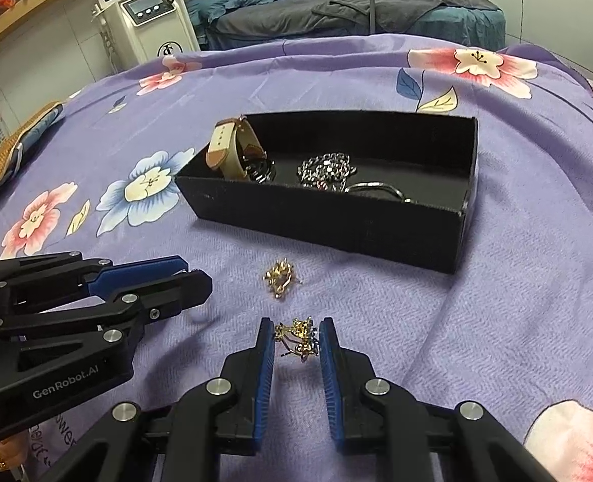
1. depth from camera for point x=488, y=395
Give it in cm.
Approximately 9.6 centimetres
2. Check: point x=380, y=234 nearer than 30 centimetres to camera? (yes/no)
Yes
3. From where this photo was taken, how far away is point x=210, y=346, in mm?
Approximately 156 millimetres
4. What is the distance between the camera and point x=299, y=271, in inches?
Approximately 7.0 inches
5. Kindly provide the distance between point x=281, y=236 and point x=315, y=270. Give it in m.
Approximately 0.039 metres
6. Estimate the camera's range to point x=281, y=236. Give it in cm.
Approximately 20.2 centimetres
